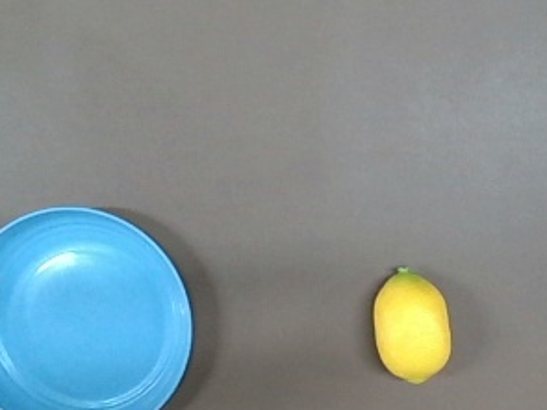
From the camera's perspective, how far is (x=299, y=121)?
0.61 meters

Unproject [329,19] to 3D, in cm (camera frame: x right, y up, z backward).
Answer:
(4.8, 15.2, -60.2)

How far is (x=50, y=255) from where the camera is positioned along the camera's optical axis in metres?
0.64

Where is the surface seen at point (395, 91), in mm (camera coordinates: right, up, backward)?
(102, 93, -593)

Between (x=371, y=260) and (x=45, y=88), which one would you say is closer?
(x=371, y=260)

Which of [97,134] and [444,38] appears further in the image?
[97,134]

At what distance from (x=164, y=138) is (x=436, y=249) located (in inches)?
9.75

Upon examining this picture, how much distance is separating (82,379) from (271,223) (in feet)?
0.69

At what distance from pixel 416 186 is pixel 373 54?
0.374ft

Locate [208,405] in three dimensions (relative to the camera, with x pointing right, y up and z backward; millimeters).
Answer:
(-55, -174, -628)

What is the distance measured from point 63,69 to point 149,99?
0.08 meters

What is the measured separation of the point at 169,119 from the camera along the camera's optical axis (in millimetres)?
628

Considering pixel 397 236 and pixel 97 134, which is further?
pixel 97 134

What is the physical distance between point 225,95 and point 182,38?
59 millimetres

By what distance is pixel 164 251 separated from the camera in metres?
0.63

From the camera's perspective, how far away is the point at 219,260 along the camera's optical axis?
62.3 cm

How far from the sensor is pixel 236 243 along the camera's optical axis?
0.62 metres

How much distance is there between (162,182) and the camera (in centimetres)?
63.1

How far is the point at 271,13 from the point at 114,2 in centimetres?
13.3

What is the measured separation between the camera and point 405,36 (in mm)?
591

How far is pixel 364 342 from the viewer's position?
602 mm
